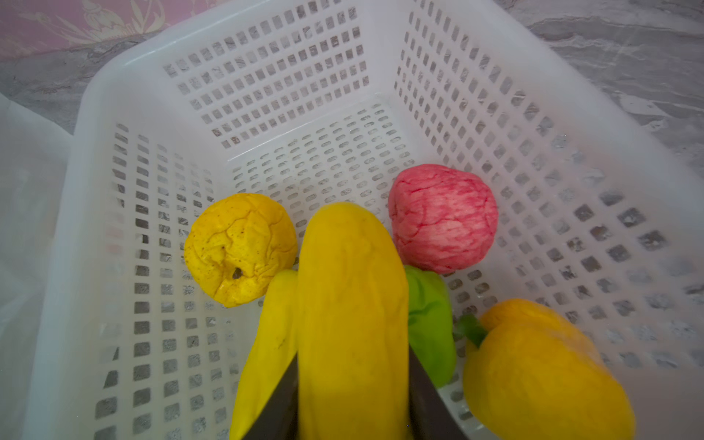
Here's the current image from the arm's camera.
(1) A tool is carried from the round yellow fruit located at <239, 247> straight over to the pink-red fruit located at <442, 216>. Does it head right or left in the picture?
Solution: Right.
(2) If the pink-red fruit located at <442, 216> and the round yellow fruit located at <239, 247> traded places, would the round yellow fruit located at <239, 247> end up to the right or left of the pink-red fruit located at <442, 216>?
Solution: Right.
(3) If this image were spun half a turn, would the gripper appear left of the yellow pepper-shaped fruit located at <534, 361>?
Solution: No.
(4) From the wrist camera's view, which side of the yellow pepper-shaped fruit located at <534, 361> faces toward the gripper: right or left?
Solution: Left.
